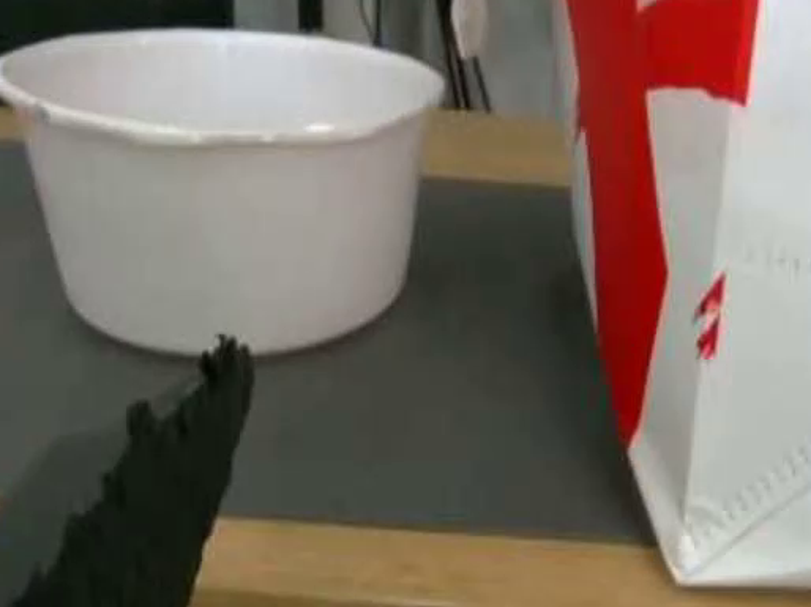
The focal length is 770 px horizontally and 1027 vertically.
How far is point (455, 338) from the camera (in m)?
0.436
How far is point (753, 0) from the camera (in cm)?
23.0
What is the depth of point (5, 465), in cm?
31.0
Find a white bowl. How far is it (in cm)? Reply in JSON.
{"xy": [229, 172], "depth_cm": 33.8}
